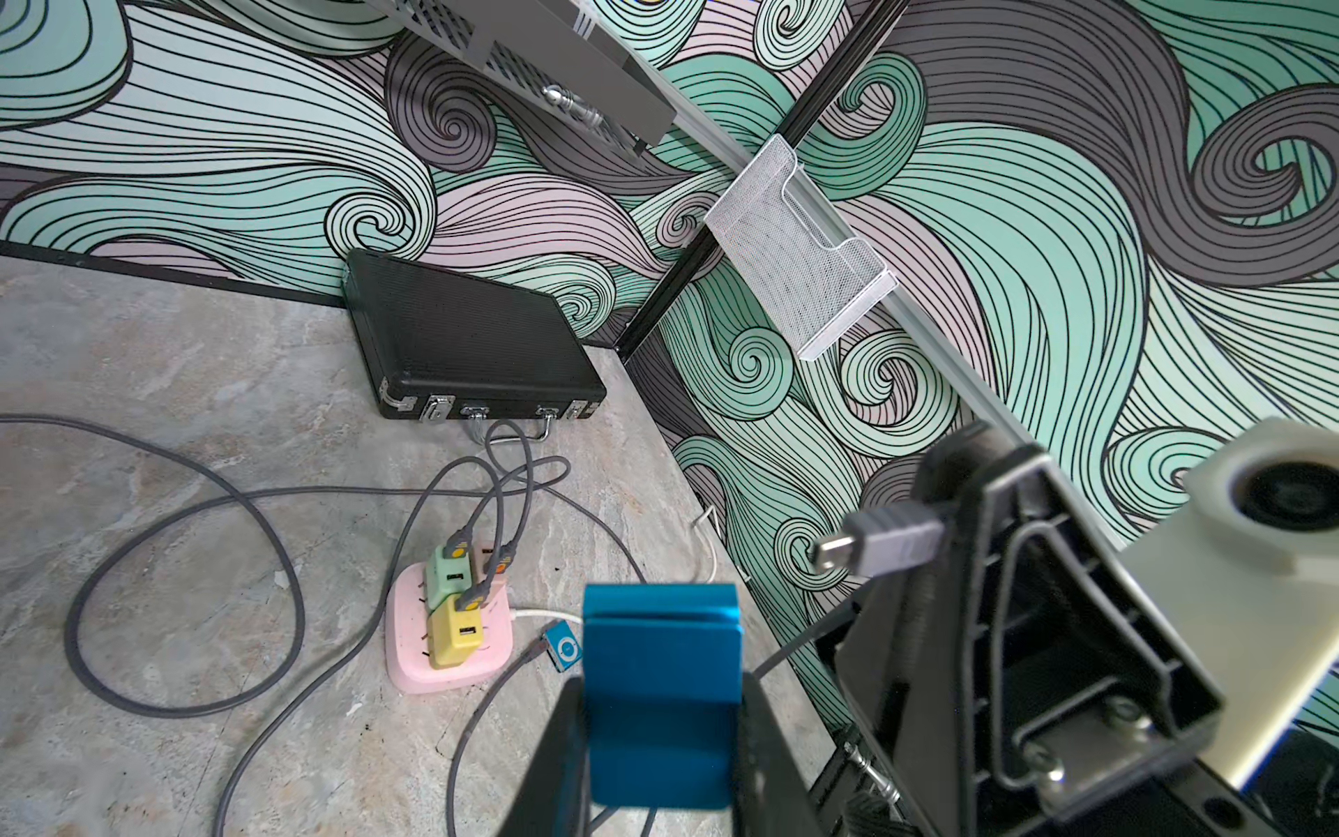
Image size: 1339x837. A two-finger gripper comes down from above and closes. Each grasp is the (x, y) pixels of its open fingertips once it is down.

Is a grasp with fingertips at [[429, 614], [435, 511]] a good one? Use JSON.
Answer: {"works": false, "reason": "slips"}

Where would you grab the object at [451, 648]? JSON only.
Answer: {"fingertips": [[433, 536], [538, 543]]}

